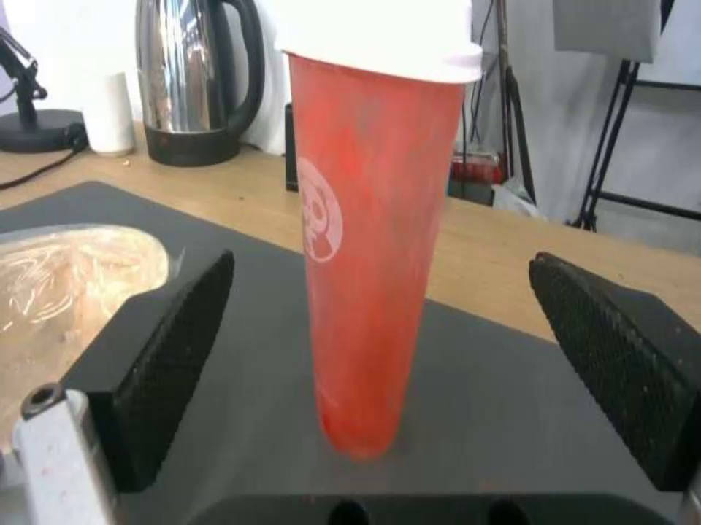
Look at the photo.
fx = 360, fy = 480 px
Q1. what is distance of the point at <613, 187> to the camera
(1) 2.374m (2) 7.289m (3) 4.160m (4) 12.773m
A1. 1

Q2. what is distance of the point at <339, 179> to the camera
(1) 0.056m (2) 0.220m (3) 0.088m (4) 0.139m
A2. 4

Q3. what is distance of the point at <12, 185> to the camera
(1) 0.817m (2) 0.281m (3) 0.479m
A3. 3

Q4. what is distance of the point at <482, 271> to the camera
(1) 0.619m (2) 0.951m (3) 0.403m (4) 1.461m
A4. 3

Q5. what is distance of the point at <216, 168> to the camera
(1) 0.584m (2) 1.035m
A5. 1

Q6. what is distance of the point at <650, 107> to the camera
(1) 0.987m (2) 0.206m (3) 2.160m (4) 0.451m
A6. 3

